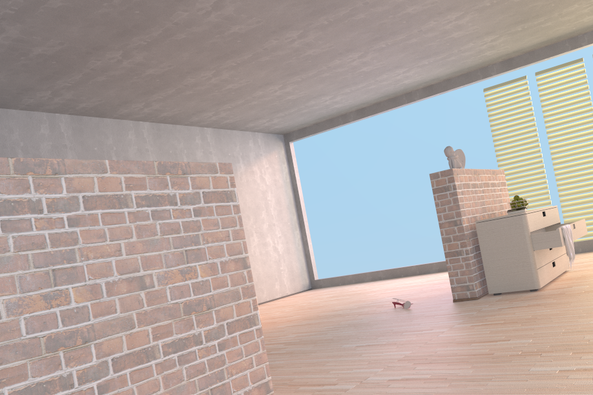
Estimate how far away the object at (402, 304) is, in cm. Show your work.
Endpoints: (392, 302), (411, 304)
Actual size ≈ 17.1 cm
Size in pixels = √((411 − 392)² + (304 − 302)²) = 19 px
Focal length ≈ 570 px
Depth = focal length × actual size / size in pixels = 570 × 17.1 / 19 = 513.0 cm
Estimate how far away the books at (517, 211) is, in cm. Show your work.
Endpoints: (507, 213), (527, 209)
Actual size ≈ 17.2 cm
Size in pixels = √((527 − 507)² + (213 − 209)²) = 20 px
Depth = focal length × actual size / size in pixels = 570 × 17.2 / 20 = 490.2 cm
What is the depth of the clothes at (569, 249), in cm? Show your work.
Endpoints: (561, 226), (572, 268)
Actual size ≈ 33.7 cm
Size in pixels = √((572 − 561)² + (268 − 226)²) = 43 px
Depth = focal length × actual size / size in pixels = 570 × 33.7 / 43 = 446.7 cm
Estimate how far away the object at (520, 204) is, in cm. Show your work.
Endpoints: (510, 206), (528, 202)
Actual size ≈ 16.4 cm
Size in pixels = √((528 − 510)² + (206 − 202)²) = 18 px
Depth = focal length × actual size / size in pixels = 570 × 16.4 / 18 = 519.3 cm
